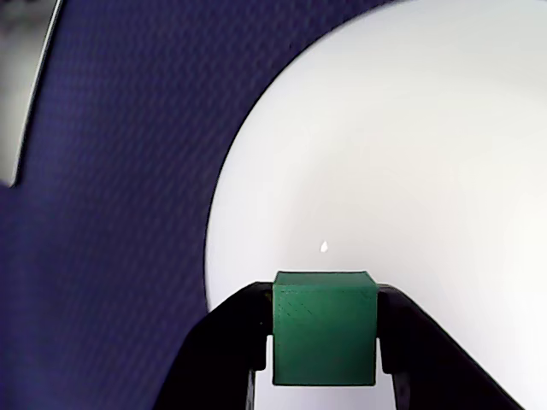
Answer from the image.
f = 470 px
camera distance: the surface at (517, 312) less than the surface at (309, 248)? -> yes
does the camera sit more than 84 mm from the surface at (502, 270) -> yes
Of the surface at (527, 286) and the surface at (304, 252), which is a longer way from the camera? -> the surface at (304, 252)
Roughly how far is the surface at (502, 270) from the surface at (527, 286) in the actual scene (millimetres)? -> 15 mm
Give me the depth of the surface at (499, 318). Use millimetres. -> 195 mm
